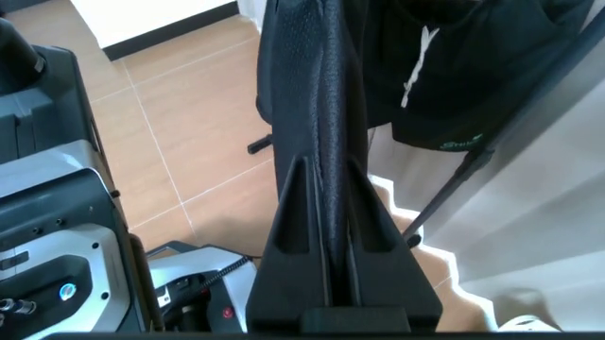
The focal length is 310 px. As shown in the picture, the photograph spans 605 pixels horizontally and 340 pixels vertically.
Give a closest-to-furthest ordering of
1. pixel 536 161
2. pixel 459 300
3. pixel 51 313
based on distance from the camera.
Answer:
pixel 51 313
pixel 536 161
pixel 459 300

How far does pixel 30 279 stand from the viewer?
0.330m

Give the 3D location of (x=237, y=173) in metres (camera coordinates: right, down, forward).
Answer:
(-0.274, 0.016, 1.355)

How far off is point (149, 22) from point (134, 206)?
1.087m

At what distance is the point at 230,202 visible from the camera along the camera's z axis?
4.245 feet

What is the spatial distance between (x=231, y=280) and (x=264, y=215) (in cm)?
39.7

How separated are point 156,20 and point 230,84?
0.603 metres

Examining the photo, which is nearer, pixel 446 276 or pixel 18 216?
pixel 18 216

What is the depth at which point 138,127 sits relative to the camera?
1.488 m

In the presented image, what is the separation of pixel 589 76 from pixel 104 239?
742 millimetres

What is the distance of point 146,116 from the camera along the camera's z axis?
59.76 inches

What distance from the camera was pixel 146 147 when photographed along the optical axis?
142.7 centimetres

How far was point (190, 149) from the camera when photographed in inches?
55.82

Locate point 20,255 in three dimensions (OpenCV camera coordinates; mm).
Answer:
(-311, 96, 335)

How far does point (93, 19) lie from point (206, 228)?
1.267 metres

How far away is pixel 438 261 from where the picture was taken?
3.982 ft

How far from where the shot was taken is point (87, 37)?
1799 millimetres

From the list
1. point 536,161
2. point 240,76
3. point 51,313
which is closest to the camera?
point 51,313

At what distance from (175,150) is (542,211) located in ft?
4.475

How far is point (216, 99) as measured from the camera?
1.569 metres

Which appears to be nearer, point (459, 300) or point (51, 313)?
point (51, 313)

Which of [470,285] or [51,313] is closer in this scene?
[51,313]

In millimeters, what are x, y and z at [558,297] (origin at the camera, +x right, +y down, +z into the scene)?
(728, 362, 842)
